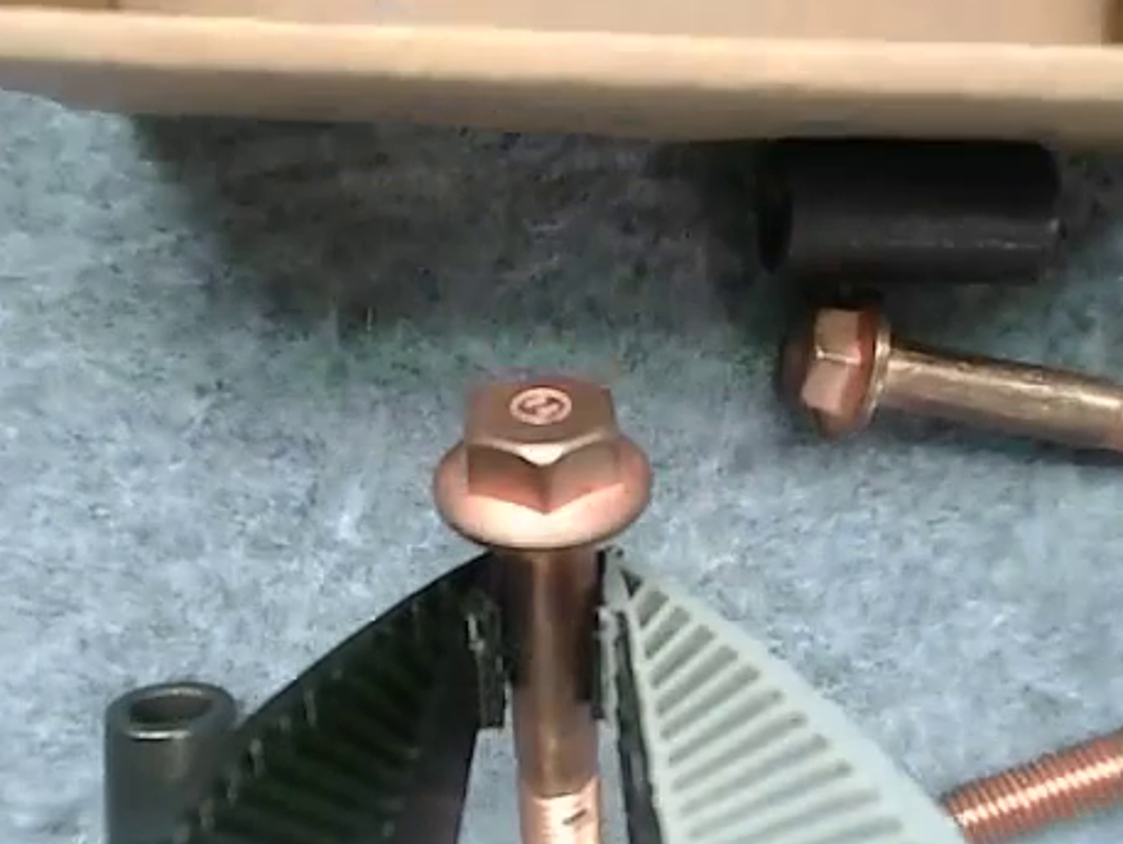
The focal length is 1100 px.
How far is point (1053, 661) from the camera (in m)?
0.166
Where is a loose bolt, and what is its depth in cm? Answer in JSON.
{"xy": [1038, 401], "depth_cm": 15.0}
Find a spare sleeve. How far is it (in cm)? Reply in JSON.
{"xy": [913, 209], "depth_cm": 13.9}
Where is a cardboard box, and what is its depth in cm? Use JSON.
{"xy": [525, 69], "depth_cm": 10.1}
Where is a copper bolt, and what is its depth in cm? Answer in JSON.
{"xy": [543, 479], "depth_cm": 11.0}
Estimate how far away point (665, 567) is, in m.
0.163
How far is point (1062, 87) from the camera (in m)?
0.103
